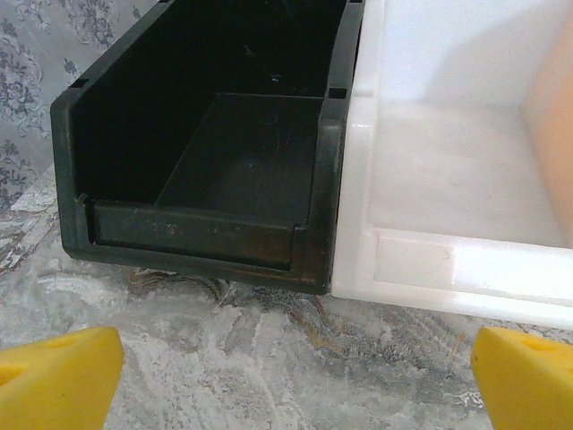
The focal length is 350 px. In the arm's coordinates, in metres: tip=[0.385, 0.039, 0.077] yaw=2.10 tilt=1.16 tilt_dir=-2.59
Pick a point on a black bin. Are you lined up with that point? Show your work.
Black bin: pixel (200, 134)
Going straight down, the gripper lands at: (304, 403)
Error right in the image ≈ -0.070 m
Error up in the image ≈ 0.171 m
Image right, in the arm's axes = (cos(yaw), sin(yaw)) = (cos(2.10), sin(2.10)) = (-0.505, 0.863)
Image up, in the arm's axes = (-sin(yaw), cos(yaw)) = (-0.863, -0.505)
Move = error right × image right + error up × image up = -0.070 × (-0.505, 0.863) + 0.171 × (-0.863, -0.505) = (-0.112, -0.147) m
New position = tip + move = (0.385, 0.039) + (-0.112, -0.147) = (0.273, -0.108) m
Length of the move = √((-0.112)² + (-0.147)²) = 0.185 m
Lined up (within 0.02 m)? 0.185 ≥ 0.02, so no
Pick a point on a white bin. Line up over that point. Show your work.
White bin: pixel (457, 210)
Going straight down, the gripper lands at: (304, 403)
Error right in the image ≈ 0.085 m
Error up in the image ≈ 0.093 m
Image right, in the arm's axes = (cos(yaw), sin(yaw)) = (cos(2.10), sin(2.10)) = (-0.505, 0.863)
Image up, in the arm's axes = (-sin(yaw), cos(yaw)) = (-0.863, -0.505)
Move = error right × image right + error up × image up = 0.085 × (-0.505, 0.863) + 0.093 × (-0.863, -0.505) = (-0.123, 0.026) m
New position = tip + move = (0.385, 0.039) + (-0.123, 0.026) = (0.262, 0.065) m
Length of the move = √((-0.123)² + 0.026²) = 0.126 m
Lined up before the move (within 0.02 m)? 0.126 ≥ 0.02, so no
